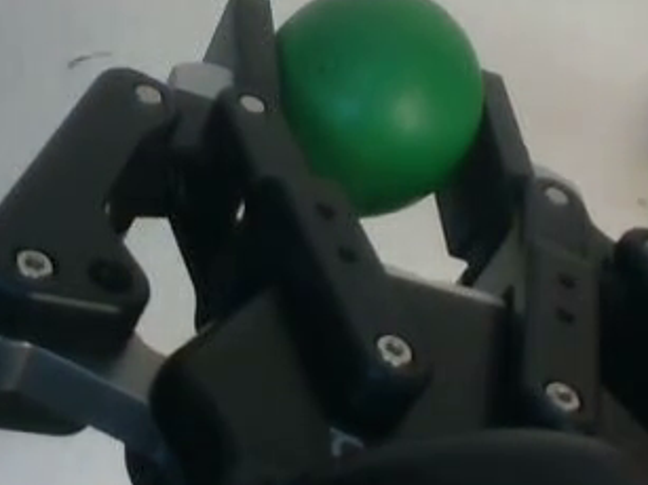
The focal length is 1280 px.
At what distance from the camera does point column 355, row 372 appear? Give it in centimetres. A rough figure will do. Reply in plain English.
That's 14 centimetres.
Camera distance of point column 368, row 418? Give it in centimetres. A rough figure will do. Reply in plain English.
14 centimetres.
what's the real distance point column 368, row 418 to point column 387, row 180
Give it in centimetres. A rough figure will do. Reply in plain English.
roughly 8 centimetres
